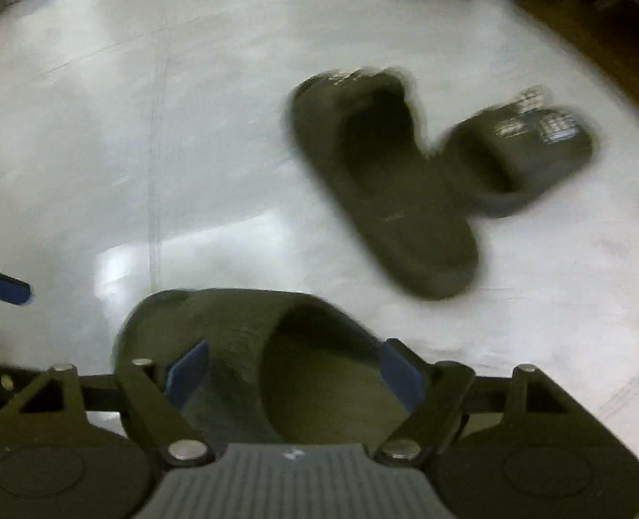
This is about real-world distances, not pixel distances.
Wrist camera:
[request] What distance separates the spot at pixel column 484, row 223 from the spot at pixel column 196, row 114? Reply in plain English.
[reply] The direct distance between the spot at pixel column 484, row 223 and the spot at pixel column 196, row 114 works out to 332mm.
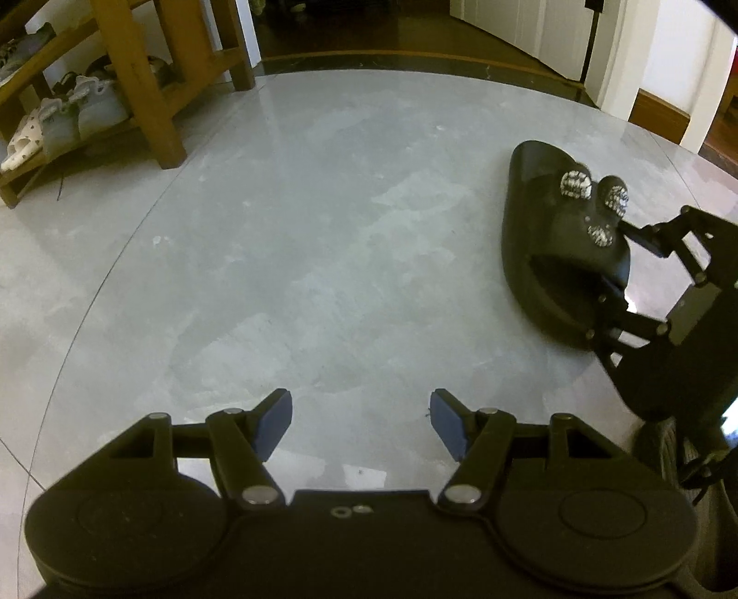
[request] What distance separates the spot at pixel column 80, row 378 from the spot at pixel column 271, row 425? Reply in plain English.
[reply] The direct distance between the spot at pixel column 80, row 378 and the spot at pixel column 271, row 425 works out to 274mm.
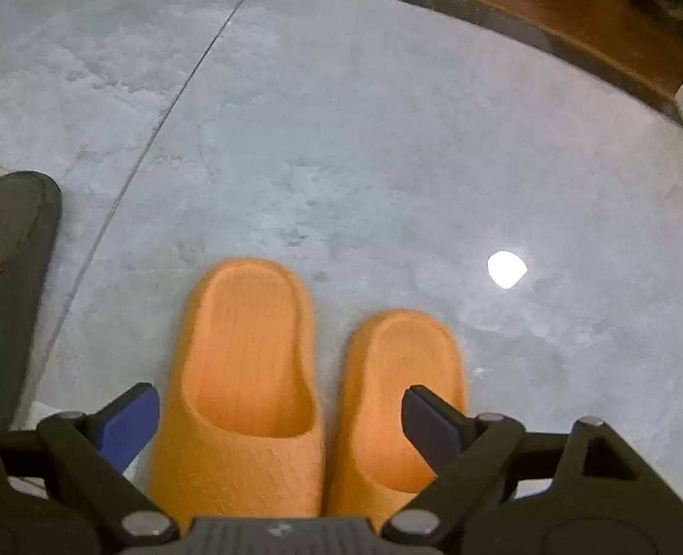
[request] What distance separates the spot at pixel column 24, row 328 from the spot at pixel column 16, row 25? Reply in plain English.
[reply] The direct distance between the spot at pixel column 24, row 328 and the spot at pixel column 16, row 25 works out to 516mm.
